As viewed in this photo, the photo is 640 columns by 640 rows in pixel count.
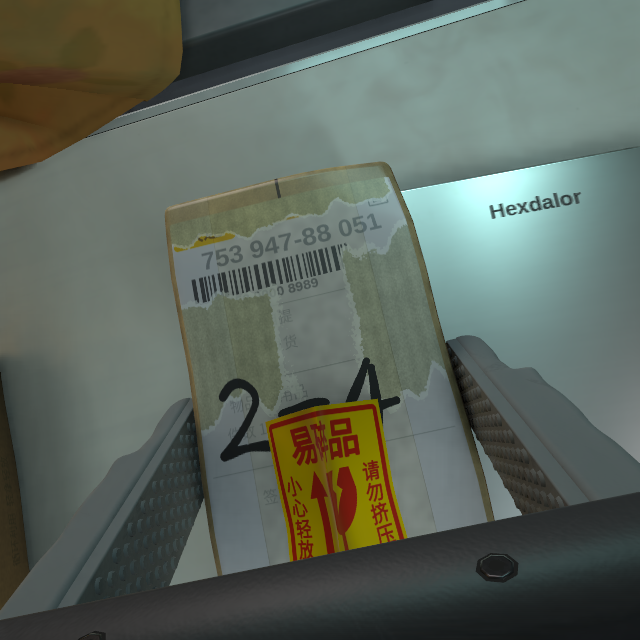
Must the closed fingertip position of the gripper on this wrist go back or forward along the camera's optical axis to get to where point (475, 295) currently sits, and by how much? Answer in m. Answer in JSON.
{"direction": "forward", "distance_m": 0.058}

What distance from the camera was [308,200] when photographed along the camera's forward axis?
17.3cm

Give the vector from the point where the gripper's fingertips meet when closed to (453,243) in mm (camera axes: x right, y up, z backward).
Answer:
(58, 62, -64)

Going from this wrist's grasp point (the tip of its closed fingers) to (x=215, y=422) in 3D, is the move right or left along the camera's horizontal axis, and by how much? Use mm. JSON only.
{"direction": "left", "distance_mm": 34}

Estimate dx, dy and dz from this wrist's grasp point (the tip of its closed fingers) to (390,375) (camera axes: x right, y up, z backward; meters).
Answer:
(0.017, 0.011, 0.026)

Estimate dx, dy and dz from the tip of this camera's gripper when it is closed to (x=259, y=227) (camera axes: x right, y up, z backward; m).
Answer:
(-0.022, 0.057, 0.011)

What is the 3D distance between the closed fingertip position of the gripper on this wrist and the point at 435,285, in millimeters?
90

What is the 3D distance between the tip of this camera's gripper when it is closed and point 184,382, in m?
0.110

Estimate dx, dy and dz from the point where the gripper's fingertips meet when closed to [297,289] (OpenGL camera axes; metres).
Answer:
(-0.010, 0.037, 0.017)

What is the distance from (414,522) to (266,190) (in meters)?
0.110

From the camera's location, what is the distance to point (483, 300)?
0.790 feet

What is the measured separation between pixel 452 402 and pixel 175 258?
9.7 cm

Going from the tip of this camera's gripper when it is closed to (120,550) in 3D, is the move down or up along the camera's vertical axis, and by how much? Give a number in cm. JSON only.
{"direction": "down", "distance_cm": 1.9}

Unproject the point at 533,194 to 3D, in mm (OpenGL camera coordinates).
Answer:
(98, 58, -248)

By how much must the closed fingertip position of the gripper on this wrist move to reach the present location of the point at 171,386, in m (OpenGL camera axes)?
(-0.077, -0.006, -0.085)

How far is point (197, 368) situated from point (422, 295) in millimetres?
72

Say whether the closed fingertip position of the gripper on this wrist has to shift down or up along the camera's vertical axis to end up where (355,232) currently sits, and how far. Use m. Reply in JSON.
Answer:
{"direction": "up", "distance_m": 0.055}

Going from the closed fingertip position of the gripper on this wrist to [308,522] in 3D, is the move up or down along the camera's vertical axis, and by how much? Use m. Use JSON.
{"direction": "down", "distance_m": 0.028}

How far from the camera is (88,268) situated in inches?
11.35

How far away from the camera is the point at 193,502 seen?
15.4 centimetres
